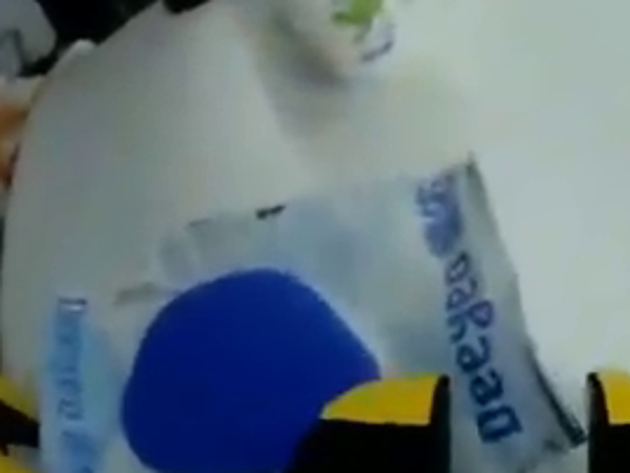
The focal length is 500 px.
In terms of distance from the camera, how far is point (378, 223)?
0.171 meters

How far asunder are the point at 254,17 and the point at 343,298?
0.757 ft

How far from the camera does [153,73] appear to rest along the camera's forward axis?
0.341m

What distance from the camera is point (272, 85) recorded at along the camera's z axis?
259 mm

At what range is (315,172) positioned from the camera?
0.688 feet

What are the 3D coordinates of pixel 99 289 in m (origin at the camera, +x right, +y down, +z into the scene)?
(-0.115, 0.030, 0.243)

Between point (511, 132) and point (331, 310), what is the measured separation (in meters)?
0.094

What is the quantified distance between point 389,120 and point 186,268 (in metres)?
0.107

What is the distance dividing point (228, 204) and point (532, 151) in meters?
0.134

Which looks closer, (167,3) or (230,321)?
(230,321)

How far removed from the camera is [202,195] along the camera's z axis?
0.237 m

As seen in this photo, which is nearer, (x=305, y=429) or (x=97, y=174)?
(x=305, y=429)

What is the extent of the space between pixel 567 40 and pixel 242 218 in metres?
0.159

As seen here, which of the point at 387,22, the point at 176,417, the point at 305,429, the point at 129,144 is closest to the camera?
the point at 305,429

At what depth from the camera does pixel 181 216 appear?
23.7 centimetres

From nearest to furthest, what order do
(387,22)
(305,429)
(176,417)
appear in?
(305,429), (176,417), (387,22)

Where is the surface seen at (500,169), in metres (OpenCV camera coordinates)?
(0.066, -0.024, 0.168)

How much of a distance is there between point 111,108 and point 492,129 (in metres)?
0.286

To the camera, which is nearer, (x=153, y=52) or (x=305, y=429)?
(x=305, y=429)

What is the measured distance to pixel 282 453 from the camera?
0.479ft

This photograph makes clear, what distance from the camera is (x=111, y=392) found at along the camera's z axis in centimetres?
19.4

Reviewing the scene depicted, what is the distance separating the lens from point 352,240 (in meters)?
0.172

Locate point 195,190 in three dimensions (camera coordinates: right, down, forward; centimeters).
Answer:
(-6.0, -2.0, 24.2)
